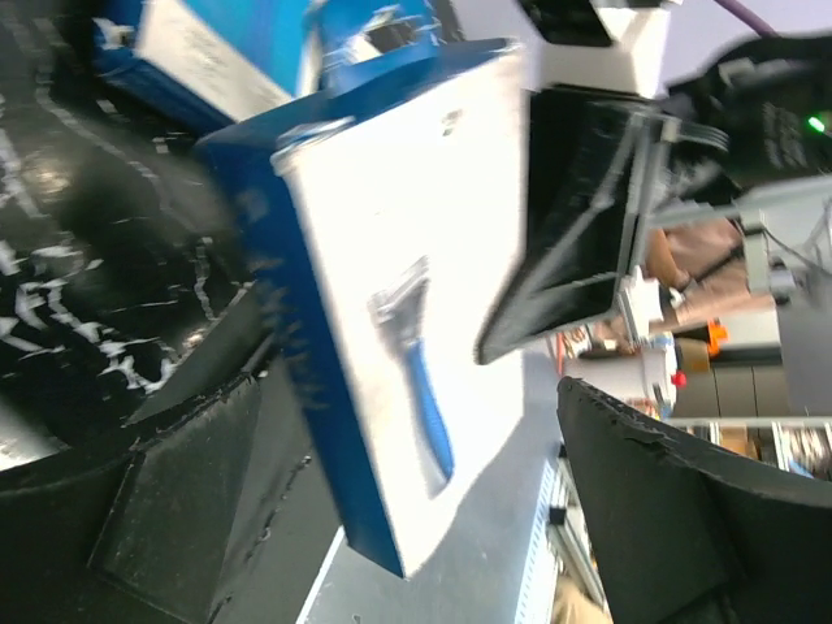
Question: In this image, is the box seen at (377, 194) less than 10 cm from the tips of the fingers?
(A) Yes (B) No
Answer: A

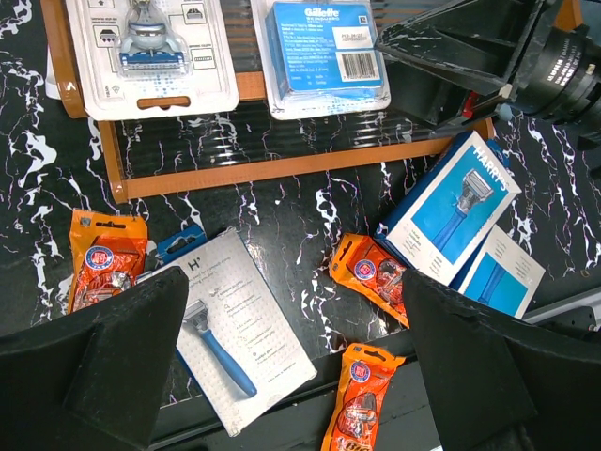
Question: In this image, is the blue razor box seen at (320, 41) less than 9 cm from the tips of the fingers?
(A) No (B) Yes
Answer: A

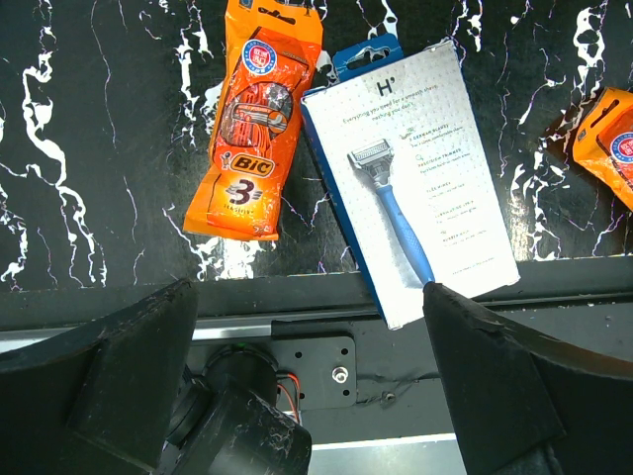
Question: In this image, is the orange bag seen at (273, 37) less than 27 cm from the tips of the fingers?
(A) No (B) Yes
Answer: B

